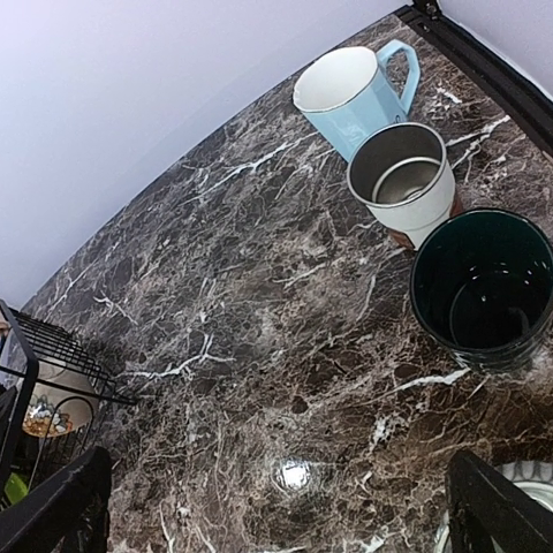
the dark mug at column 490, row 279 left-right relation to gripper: right
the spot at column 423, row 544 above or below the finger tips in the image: below
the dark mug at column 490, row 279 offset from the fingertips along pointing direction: 17.5 centimeters
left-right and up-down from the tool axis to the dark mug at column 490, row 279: right: 15.5 centimeters and down: 2.8 centimeters
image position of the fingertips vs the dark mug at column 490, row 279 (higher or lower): lower
